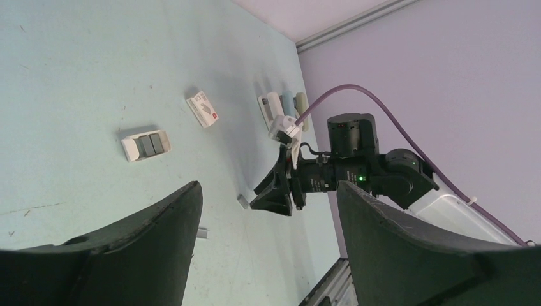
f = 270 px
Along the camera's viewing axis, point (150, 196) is 35.9 cm out.
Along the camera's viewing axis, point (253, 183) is 55.6 cm out.
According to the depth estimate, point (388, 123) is 81.6 cm from the camera.
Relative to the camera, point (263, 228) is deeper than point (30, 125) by 28.6 cm.
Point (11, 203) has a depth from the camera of 24.4 cm.
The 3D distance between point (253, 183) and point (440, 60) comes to 61.3 cm.
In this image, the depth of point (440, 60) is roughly 73.7 cm.
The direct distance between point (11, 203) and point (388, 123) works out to 82.7 cm.
